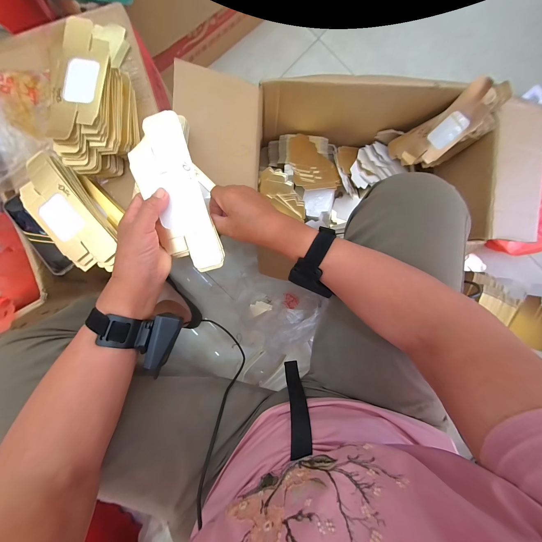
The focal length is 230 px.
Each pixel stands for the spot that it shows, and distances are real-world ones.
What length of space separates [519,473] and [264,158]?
2.665 ft

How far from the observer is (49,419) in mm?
231

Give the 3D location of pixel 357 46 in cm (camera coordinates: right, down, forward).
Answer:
(28.0, -73.0, 75.6)

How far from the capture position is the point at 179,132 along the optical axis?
11.71 inches

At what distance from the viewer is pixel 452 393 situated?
0.201 metres

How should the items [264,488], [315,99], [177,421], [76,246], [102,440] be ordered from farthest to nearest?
[315,99] > [76,246] > [177,421] > [102,440] > [264,488]

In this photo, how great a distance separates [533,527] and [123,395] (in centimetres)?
35.7

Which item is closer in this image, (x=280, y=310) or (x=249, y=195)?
(x=249, y=195)

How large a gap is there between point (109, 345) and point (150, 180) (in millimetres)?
213

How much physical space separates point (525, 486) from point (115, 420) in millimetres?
367

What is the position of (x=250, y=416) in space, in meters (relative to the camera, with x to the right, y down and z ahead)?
(-0.035, 0.242, 0.388)

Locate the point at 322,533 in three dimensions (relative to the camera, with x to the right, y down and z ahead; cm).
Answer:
(3.3, 16.9, 15.0)

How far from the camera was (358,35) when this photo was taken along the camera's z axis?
2.460 feet

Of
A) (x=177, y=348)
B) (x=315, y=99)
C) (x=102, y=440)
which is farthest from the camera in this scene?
(x=177, y=348)

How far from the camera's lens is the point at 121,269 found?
286 millimetres

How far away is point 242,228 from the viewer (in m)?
0.310

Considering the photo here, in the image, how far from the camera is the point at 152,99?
0.446 meters

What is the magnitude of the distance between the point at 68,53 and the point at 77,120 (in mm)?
120

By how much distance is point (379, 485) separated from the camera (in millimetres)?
171

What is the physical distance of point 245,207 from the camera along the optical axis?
0.303m

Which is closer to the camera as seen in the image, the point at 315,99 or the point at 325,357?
the point at 325,357

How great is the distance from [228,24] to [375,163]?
57.8cm

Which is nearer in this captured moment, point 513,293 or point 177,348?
point 513,293
